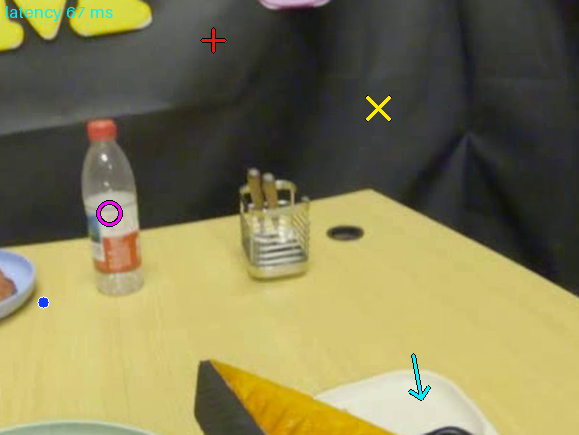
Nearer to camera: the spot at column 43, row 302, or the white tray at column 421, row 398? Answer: In this photo, of the spot at column 43, row 302 and the white tray at column 421, row 398, the one closer to the camera is the white tray at column 421, row 398.
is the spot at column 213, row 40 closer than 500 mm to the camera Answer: No
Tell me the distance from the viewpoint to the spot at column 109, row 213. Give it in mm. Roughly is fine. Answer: The camera is separated from the spot at column 109, row 213 by 487 mm.
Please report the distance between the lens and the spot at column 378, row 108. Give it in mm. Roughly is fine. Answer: Measured from the camera, the spot at column 378, row 108 is 978 mm away.
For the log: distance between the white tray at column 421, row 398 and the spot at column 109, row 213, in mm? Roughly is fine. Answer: The real-world distance between the white tray at column 421, row 398 and the spot at column 109, row 213 is approximately 394 mm.
